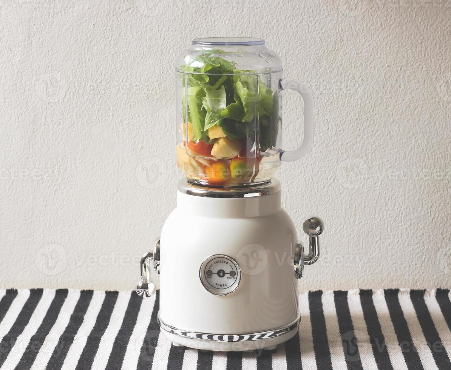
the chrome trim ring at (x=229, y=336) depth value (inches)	35.9
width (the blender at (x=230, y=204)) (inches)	5.9
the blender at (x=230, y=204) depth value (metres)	0.900
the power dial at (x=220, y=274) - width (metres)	0.043
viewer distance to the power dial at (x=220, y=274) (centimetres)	90.2
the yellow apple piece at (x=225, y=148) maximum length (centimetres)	3.0
